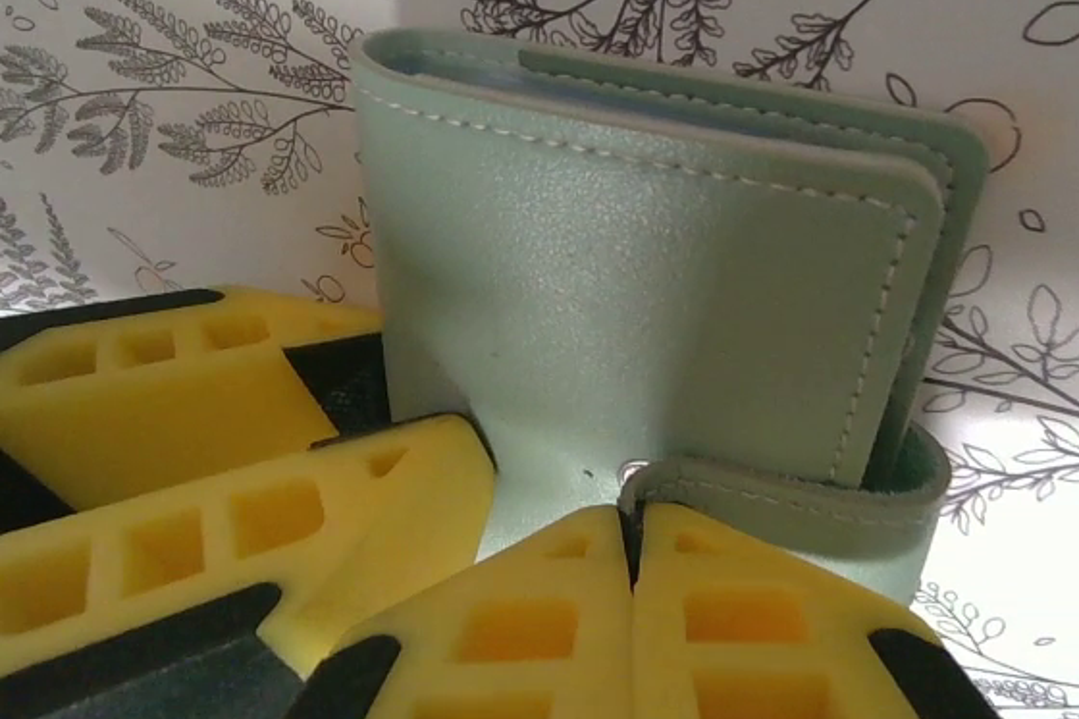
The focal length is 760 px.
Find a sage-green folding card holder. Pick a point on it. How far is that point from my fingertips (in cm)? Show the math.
Where the fingertips would meet: at (631, 544), depth ≈ 9.3 cm
Sage-green folding card holder: at (669, 276), depth ≈ 8.3 cm
Forward = object depth - fingertip depth = 8.3 - 9.3 = -1.0 cm
Right of the fingertips ≈ 0.4 cm
Down from the fingertips ≈ -3.4 cm
Total distance = √(forward² + right² + down²) = √((-1.0)² + 0.4² + (-3.4)²) = 3.6 cm
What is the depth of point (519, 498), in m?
0.112
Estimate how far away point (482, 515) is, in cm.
11.1
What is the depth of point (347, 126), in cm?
11.8
